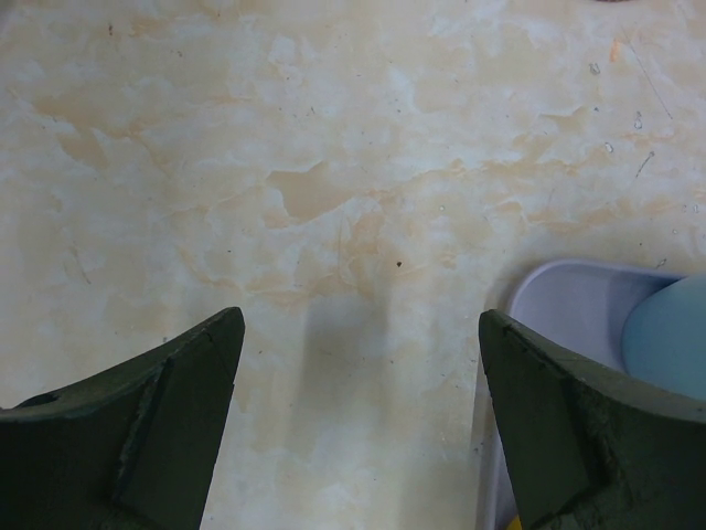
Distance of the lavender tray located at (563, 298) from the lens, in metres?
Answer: Estimated at 0.215 meters.
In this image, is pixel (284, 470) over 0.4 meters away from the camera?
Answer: No.
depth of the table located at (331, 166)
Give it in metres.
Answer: Maybe 0.220 meters.
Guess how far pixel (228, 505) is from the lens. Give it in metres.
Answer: That's 0.192 meters.
